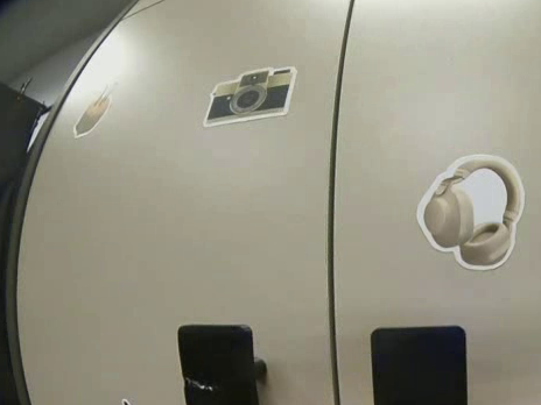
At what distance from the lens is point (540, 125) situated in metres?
0.151

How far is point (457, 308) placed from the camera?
0.442 ft

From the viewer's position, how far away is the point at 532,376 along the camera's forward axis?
0.361ft

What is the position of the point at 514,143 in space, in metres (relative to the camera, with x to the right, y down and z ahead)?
(0.112, -0.039, 0.152)

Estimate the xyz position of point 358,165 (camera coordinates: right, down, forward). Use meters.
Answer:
(0.041, -0.021, 0.179)

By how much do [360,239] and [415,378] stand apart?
0.274 feet

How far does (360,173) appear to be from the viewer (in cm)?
17.7

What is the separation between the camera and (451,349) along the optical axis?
0.293 ft

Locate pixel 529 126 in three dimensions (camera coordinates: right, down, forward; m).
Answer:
(0.122, -0.052, 0.153)

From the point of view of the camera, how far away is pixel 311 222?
0.178 meters

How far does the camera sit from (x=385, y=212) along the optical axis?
6.47 inches

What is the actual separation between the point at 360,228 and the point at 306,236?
2.7 cm

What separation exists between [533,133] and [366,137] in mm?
84

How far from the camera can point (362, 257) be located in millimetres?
161

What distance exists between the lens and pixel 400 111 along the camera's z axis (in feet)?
0.599
